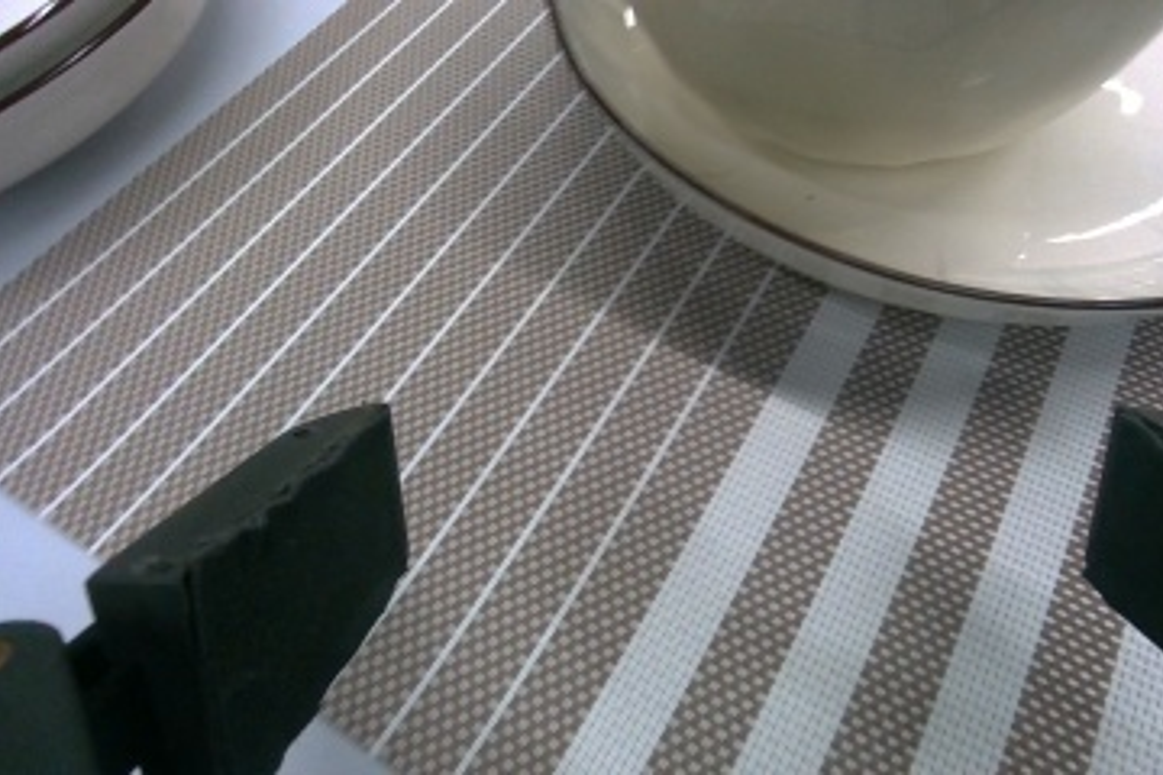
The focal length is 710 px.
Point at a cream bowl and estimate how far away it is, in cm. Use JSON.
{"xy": [59, 104], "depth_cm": 13.3}
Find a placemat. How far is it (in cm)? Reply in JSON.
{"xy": [751, 473], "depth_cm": 12.4}
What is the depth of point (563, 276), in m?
0.145
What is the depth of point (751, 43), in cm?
10.3
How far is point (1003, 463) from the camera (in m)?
0.124
